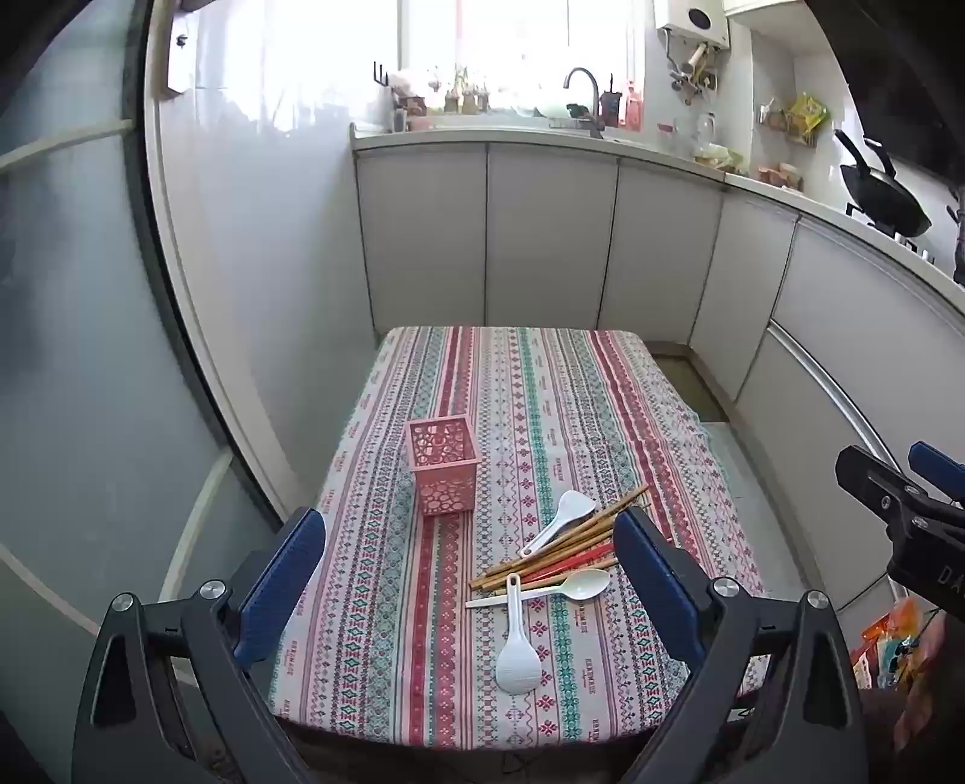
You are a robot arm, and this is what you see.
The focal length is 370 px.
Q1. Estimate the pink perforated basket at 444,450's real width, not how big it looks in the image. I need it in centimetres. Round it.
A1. Around 7 centimetres across.

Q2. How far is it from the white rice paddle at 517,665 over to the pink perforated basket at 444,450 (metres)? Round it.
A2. Around 0.28 metres.

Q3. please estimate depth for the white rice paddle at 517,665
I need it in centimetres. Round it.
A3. I'd say 30 centimetres.

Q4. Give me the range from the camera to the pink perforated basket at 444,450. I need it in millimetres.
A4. About 475 millimetres.

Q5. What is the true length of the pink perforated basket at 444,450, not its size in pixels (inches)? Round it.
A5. My estimate is 5 inches.

